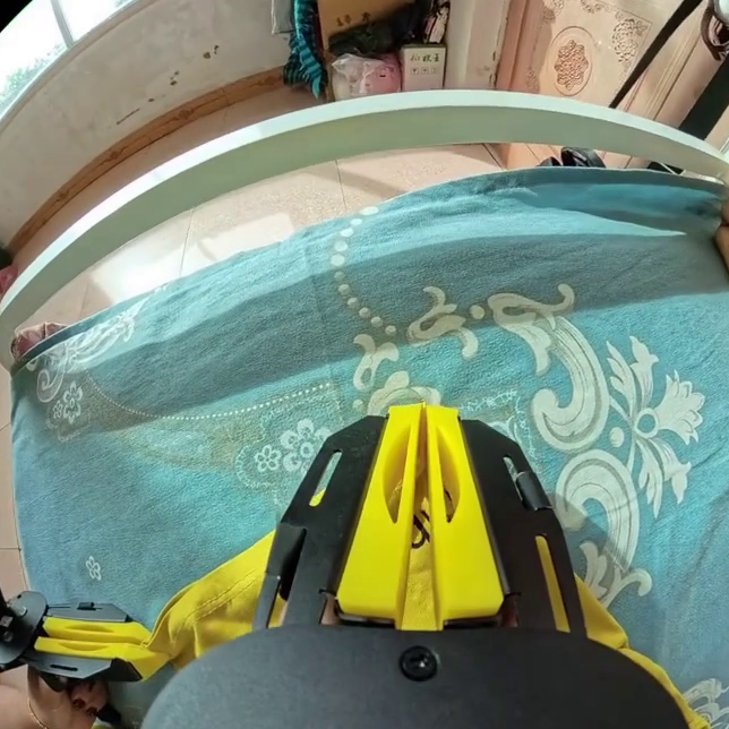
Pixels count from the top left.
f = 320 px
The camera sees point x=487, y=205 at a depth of 24.8cm.
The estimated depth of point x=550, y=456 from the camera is 18.0cm.
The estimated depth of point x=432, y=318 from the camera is 22.2cm.
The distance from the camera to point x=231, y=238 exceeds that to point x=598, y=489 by 91.3cm.
